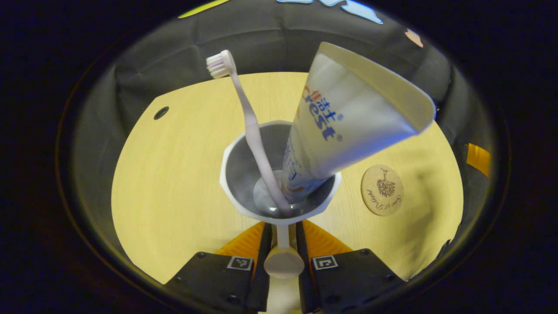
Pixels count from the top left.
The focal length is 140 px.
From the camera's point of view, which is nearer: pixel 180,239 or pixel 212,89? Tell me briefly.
Between pixel 180,239 and pixel 212,89, the lens is nearest to pixel 180,239.
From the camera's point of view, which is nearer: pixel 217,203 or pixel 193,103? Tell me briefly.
Between pixel 217,203 and pixel 193,103, the lens is nearest to pixel 217,203.
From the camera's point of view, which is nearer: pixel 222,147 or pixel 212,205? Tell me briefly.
Between pixel 222,147 and pixel 212,205, the lens is nearest to pixel 212,205.
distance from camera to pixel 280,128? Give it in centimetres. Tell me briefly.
Pixel 280,128 lies at roughly 11.1 centimeters from the camera.
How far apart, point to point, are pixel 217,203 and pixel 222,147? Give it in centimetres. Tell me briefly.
As the crow flies, pixel 217,203 to pixel 222,147 is 10.7 centimeters.
